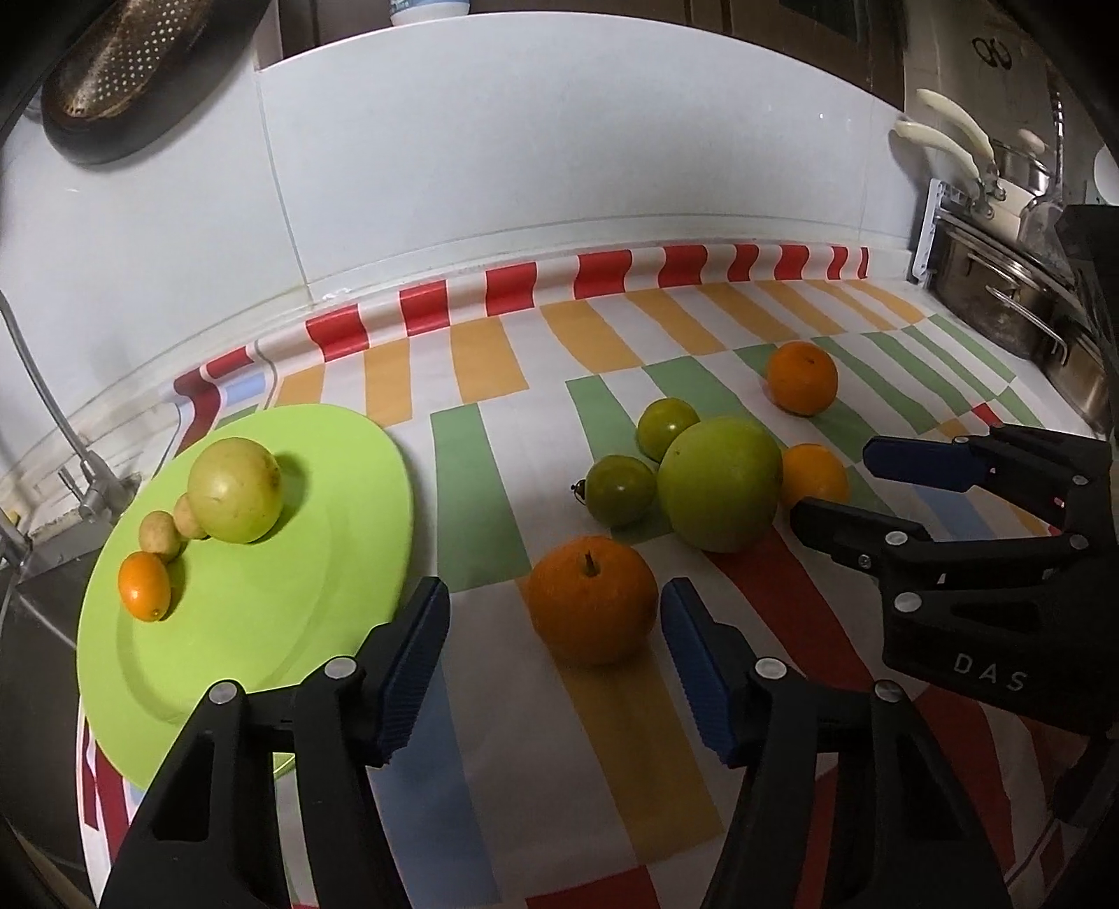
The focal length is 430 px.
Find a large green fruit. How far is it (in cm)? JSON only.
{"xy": [720, 471], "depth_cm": 13.3}
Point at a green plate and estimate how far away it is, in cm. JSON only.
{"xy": [262, 610], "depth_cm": 14.3}
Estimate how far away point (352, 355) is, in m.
0.29
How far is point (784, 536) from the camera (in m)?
0.16
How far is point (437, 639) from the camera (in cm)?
10.4
